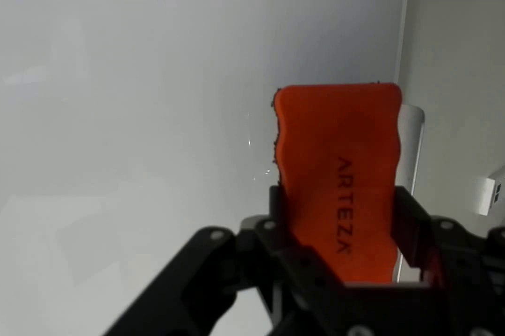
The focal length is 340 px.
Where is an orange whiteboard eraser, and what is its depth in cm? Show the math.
Position in the image: (340, 182)
Endpoints: (281, 183), (394, 183)
Apparent span = 394 − 281 = 113 px
True span ≈ 5.2 cm
Depth = focal length × true span ÷ apparent span = 340 × 5.2 ÷ 113 = 15.6 cm
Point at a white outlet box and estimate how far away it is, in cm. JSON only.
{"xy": [494, 191], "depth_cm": 60.6}
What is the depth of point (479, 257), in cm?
9.8
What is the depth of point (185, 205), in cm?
19.7
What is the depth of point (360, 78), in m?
0.270
